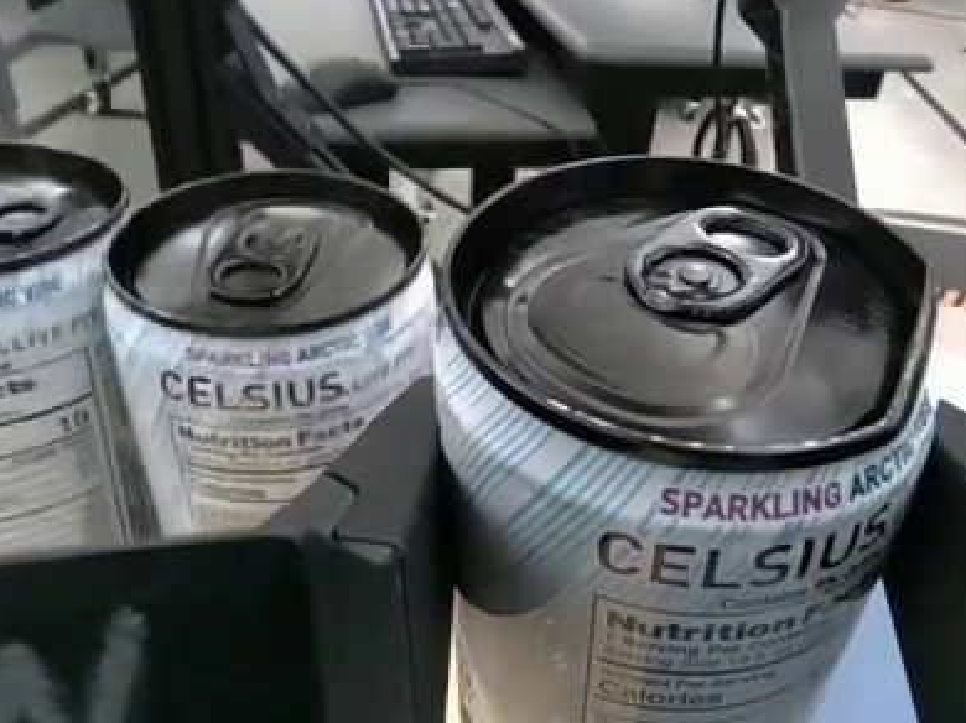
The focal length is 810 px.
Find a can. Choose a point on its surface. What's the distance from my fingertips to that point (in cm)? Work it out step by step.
Where the fingertips would meet: at (675, 416), depth ≈ 10.9 cm
Can: at (682, 342), depth ≈ 8.6 cm
Ahead = object depth − fingertip depth = 8.6 − 10.9 = -2.3 cm
Right of the fingertips ≈ -0.1 cm
Down from the fingertips ≈ -1.2 cm
Straight-line distance = √(ahead² + right² + down²) = √((-2.3)² + (-0.1)² + (-1.2)²) = 2.6 cm
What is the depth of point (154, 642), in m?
0.043
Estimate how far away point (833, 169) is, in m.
0.490
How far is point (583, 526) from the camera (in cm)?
7.6
